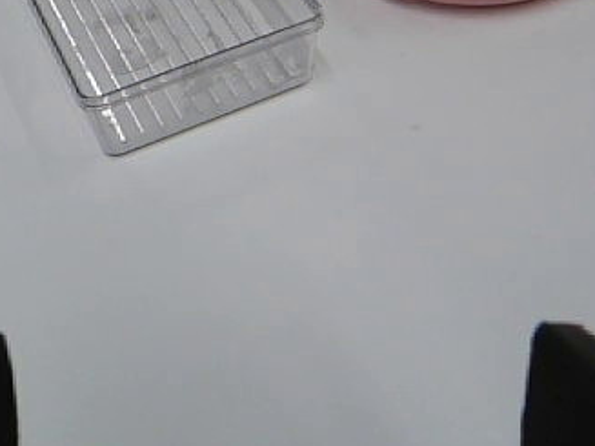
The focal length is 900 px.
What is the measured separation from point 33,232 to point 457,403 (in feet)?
0.70

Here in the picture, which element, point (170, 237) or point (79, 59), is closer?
point (170, 237)

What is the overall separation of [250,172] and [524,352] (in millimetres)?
158

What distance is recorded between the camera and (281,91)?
48.7 cm

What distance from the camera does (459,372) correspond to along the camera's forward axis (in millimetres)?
391

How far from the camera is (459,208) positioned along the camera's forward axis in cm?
44.2

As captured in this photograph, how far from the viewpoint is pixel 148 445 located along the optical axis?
1.224 ft

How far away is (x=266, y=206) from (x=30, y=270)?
0.383ft

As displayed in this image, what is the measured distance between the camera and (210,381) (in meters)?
0.39

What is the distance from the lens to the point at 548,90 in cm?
48.7

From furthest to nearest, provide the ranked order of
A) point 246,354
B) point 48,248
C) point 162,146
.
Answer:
point 162,146, point 48,248, point 246,354

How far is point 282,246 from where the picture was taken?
1.408 feet

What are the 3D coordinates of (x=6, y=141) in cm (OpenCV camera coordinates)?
(-15.4, -4.3, 46.9)

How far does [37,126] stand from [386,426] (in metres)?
0.24

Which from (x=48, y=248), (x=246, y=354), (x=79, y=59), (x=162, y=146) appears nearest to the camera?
(x=246, y=354)

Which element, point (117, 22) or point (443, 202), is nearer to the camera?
point (443, 202)

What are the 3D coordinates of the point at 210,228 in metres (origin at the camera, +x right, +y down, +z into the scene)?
(-0.042, 0.003, 0.436)

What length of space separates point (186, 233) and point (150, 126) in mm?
64

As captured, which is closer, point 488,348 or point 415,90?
point 488,348

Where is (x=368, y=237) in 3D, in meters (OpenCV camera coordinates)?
(0.034, 0.007, 0.432)

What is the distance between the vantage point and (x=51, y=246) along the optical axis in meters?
0.43

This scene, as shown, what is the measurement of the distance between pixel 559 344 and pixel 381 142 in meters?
0.36

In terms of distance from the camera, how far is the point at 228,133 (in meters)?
0.47
